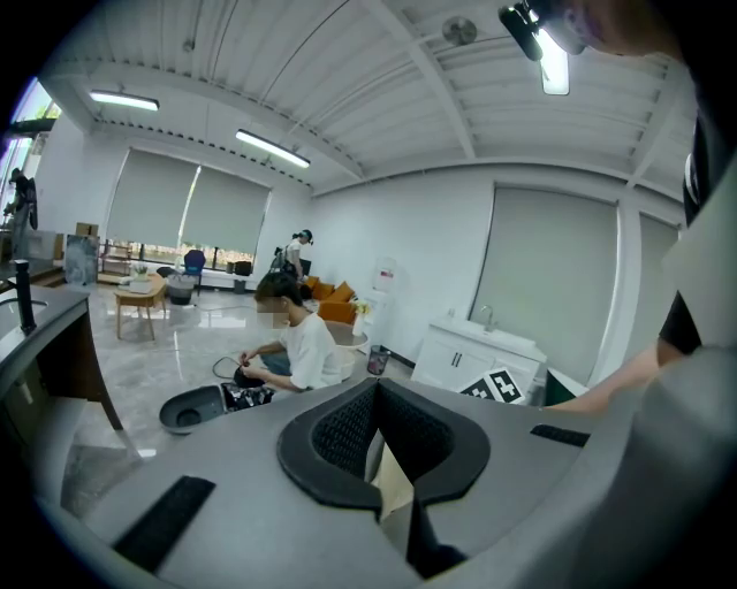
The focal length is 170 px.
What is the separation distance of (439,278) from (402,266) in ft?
1.785

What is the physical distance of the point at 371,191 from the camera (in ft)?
9.163

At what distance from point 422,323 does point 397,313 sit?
364 mm

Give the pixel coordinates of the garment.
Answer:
(396, 492)

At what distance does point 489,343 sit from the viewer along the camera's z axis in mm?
1181

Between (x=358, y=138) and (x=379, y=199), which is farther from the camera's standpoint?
(x=379, y=199)

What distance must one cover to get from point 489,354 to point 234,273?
15.054 feet

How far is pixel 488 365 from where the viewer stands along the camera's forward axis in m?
1.173

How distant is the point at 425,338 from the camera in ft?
5.014

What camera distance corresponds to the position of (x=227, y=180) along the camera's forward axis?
262.2cm

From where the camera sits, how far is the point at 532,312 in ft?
4.648

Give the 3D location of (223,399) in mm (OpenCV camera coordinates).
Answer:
(-876, 626, 751)

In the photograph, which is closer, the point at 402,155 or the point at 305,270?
the point at 402,155

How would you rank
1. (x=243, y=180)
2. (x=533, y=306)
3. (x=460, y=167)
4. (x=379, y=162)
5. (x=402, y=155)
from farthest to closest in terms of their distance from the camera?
(x=243, y=180), (x=379, y=162), (x=402, y=155), (x=460, y=167), (x=533, y=306)

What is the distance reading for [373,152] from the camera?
220.1 cm

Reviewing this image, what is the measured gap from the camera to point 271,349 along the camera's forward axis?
3.177ft

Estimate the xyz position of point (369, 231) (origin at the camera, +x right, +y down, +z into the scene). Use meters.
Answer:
(-0.049, -1.025, 2.747)

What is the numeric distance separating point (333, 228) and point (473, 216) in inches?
100.20
